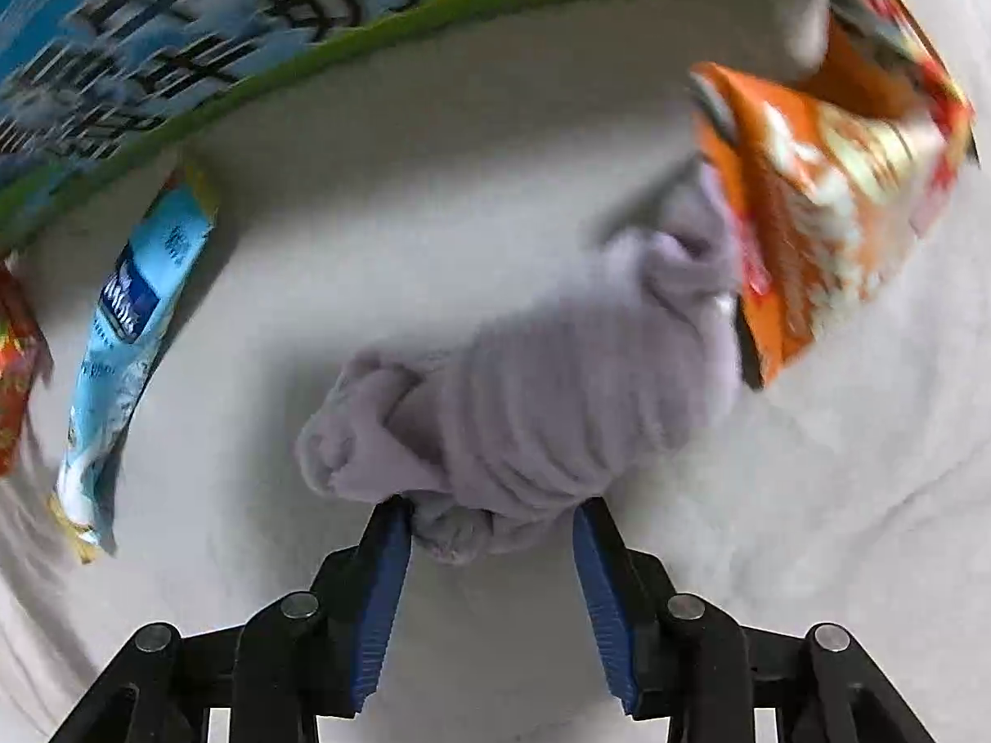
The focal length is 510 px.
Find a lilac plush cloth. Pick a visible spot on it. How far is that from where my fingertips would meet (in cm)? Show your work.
Where the fingertips would meet: pixel (497, 513), depth ≈ 12.9 cm
Lilac plush cloth: pixel (500, 432), depth ≈ 8.7 cm
Forward = object depth - fingertip depth = 8.7 - 12.9 = -4.2 cm
Right of the fingertips ≈ 0.0 cm
Down from the fingertips ≈ -2.6 cm
Distance = sqrt(forward^2 + right^2 + down^2) = sqrt((-4.2)^2 + 0.0^2 + (-2.6)^2) = 4.9 cm
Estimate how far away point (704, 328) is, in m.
0.077
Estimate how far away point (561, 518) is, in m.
0.099
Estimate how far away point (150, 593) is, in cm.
12.7
